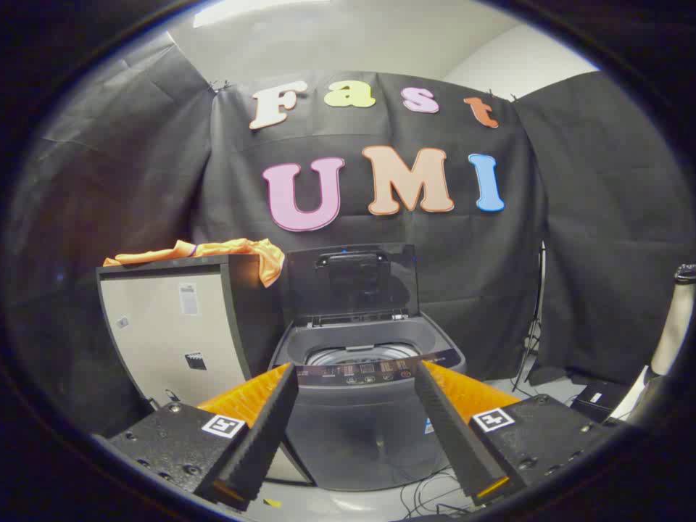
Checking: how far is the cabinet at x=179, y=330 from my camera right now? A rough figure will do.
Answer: 35 centimeters.
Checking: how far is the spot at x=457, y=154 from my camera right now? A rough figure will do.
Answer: 81 centimeters.
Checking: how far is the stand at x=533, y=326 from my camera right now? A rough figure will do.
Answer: 84 centimeters.
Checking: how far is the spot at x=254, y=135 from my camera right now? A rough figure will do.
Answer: 81 centimeters.
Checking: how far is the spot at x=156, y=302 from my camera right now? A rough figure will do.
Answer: 35 centimeters.
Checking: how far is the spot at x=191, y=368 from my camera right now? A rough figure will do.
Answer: 36 centimeters.
